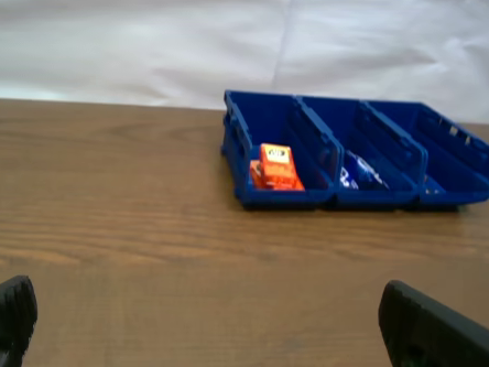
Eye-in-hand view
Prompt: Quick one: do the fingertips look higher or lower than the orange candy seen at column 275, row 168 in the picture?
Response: lower

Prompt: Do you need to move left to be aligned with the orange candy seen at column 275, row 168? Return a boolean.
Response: false

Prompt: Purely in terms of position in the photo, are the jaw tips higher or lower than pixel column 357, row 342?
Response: higher

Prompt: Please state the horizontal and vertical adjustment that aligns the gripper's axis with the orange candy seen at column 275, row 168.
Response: 3 in right, 4 in down

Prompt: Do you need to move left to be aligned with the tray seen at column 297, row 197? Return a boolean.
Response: false

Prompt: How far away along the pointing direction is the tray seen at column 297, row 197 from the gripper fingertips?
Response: 10 in

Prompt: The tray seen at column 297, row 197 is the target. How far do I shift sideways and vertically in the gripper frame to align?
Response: 3 in right, 5 in down

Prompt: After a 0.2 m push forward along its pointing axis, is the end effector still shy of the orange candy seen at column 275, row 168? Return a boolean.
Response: true

